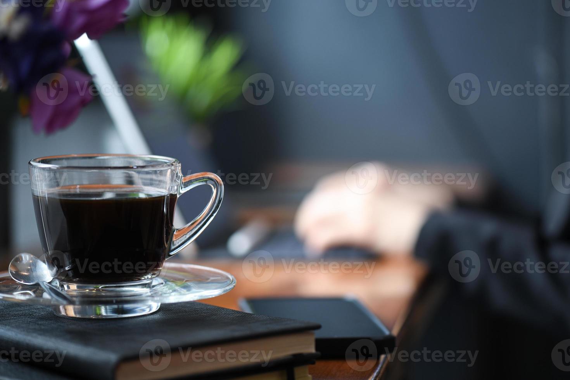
(1) Is it the blurred laptop or the black coffee in cup that's closer to the camera?
Solution: Should be the black coffee in cup.
(2) Checking: how far is the green leafy plant at [194, 64] from the black coffee in cup at [105, 231] in millimetres?
Solution: Approximately 771 millimeters.
(3) Determine whether the green leafy plant is positioned at a distance of less than 1700 millimeters from the camera.
Solution: yes
(4) Determine the additional camera distance of point [311, 49] over the black smartphone at [333, 322]. (in millimetres)
Solution: 932 millimeters.
(5) Report the point-to-point distance between point [496, 114] and the blurred laptop at [176, 143]. (in millimetres)
Solution: About 654 millimeters, straight-line.
(6) please estimate depth for point [463, 232]
(in millimetres)
Solution: The camera is 805 millimeters from point [463, 232].
